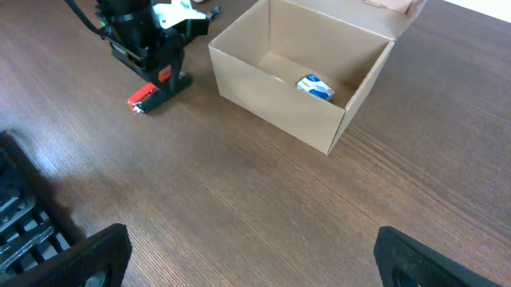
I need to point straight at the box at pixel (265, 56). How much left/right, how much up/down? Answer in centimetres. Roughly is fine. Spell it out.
right: two centimetres, up: two centimetres
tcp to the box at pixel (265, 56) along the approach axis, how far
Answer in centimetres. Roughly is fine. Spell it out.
forty centimetres
